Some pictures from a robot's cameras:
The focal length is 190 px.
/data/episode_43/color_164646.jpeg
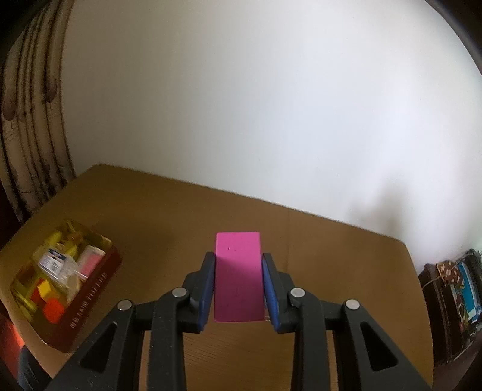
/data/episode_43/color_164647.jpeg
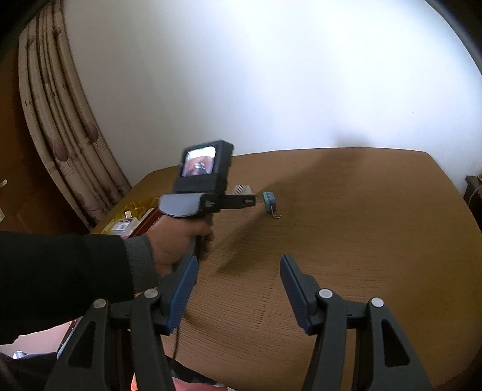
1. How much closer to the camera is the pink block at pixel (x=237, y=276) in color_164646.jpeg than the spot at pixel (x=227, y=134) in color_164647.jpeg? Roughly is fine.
539 mm
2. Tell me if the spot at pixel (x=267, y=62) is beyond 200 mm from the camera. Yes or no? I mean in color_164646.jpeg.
yes
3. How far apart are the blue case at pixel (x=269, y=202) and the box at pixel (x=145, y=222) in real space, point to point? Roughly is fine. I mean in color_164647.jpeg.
290 mm
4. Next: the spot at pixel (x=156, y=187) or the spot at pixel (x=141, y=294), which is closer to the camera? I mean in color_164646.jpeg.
the spot at pixel (x=141, y=294)
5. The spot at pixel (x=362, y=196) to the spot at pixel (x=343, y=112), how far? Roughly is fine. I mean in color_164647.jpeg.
296 mm
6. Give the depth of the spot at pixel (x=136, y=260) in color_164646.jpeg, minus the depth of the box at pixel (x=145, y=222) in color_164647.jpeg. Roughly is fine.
-90 mm
